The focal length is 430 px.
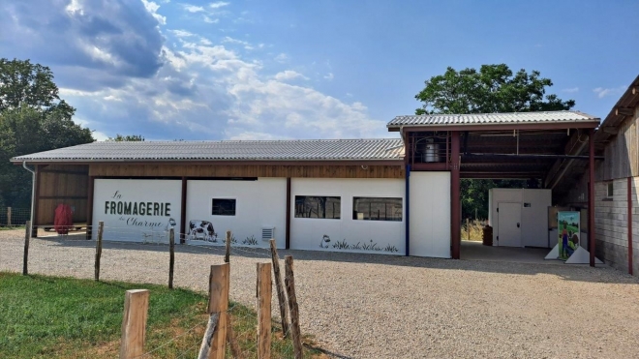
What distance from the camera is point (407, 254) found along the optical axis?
45.0 ft

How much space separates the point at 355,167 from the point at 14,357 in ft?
36.6

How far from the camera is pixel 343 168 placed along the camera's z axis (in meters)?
14.6

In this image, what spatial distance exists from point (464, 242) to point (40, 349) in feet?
58.5

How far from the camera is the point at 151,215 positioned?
16.6m

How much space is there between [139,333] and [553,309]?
720cm

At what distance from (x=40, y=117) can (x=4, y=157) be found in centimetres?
561

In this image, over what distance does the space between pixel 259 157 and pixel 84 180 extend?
11185 mm

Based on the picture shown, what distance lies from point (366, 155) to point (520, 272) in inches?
227

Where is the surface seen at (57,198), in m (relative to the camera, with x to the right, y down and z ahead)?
(-11.60, 0.86, 19.22)

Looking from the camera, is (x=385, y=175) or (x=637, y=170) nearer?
(x=637, y=170)

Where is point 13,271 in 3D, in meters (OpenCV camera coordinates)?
(-6.51, 1.95, 9.21)

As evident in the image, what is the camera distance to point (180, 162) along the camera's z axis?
15.7m

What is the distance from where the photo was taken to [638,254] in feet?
33.7

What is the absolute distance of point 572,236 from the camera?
13086mm

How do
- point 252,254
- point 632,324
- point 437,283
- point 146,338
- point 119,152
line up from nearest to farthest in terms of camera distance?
point 146,338, point 632,324, point 437,283, point 252,254, point 119,152

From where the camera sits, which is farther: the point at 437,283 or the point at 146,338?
the point at 437,283

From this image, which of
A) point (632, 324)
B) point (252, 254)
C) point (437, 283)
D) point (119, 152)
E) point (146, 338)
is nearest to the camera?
point (146, 338)

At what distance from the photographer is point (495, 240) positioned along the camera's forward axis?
718 inches

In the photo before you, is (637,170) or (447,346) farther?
(637,170)

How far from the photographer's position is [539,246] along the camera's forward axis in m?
17.7

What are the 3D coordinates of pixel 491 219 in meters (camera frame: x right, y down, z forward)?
(7.36, 1.70, 18.58)

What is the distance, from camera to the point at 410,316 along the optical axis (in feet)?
21.5
